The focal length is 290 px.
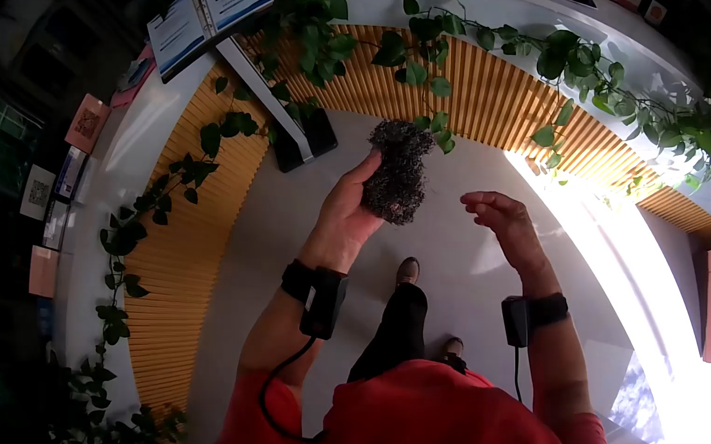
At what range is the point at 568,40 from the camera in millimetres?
504

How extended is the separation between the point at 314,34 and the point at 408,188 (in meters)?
0.85

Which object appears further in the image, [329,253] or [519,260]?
[519,260]

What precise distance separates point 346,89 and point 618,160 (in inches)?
52.99

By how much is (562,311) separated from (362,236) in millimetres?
279

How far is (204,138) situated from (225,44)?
38.4 cm

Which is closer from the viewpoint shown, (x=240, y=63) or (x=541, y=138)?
(x=541, y=138)

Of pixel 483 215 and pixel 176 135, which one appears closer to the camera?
pixel 483 215

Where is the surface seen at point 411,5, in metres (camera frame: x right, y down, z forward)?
(0.153, -0.648, 0.663)

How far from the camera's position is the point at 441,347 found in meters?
1.05

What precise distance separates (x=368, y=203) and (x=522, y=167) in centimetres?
123.8

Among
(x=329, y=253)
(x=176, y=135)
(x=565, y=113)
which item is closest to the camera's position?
(x=329, y=253)

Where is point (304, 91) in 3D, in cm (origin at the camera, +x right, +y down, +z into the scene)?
(-29.7, -72.9, 148.1)

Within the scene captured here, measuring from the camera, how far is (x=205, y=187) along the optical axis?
1.38 m

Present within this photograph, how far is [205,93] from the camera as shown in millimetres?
1050

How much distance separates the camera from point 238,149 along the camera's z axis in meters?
1.40

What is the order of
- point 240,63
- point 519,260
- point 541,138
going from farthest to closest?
point 240,63
point 541,138
point 519,260

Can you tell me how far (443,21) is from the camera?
2.036 ft

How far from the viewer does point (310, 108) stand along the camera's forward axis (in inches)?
62.18

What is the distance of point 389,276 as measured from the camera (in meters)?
1.19

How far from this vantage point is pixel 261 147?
1.56 meters

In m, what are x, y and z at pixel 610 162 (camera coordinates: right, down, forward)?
(1.117, -0.266, 0.870)

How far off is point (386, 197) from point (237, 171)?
4.521 feet
